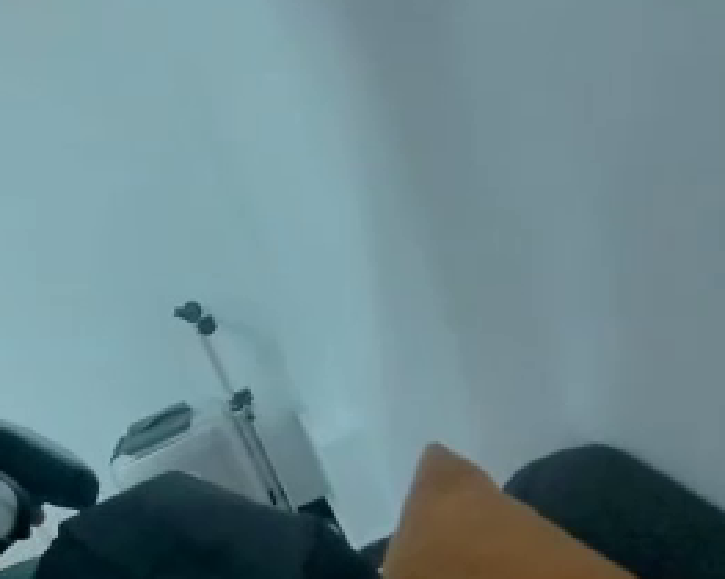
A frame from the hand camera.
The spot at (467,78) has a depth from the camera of 28.9 cm.
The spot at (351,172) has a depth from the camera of 51.6 cm.
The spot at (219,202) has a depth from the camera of 96.9 cm.
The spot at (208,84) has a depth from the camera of 90.4 cm.
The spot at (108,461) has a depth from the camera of 89.9 cm.
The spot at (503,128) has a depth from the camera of 28.1 cm.
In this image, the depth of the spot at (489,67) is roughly 26.8 cm.
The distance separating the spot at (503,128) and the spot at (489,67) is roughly 3.8 cm.
